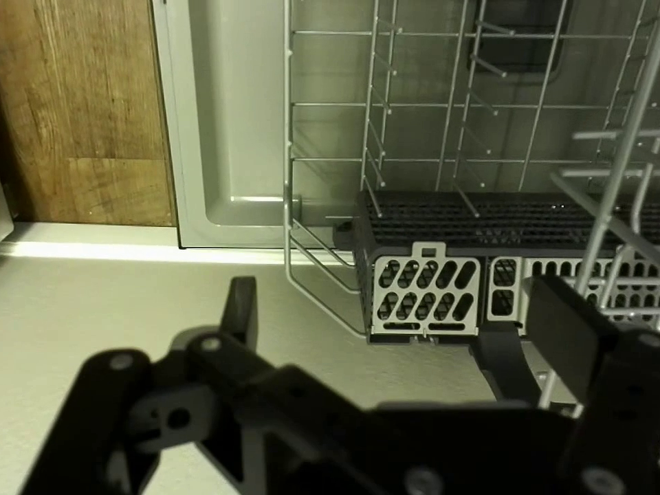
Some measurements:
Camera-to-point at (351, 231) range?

Looks like 0.565 m.

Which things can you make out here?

I can see a black gripper, a wire rack, a dark basket with pale slotted panels, a pale smooth surface and a brown wood-grain surface.

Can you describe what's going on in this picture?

A black gripper is reaching toward what looks like an open dishwasher with a wire rack. A dark basket with pale slotted panels sits in the rack. A brown wood-grain surface shows at the upper left.

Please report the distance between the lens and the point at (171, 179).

I'd estimate 0.612 m.

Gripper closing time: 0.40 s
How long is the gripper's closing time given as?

The gripper's closing time is given as 0.40 s.

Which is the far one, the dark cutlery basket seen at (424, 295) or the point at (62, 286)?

The point at (62, 286), it's more distant.

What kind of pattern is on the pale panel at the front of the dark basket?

Rows of slanted, rounded slots

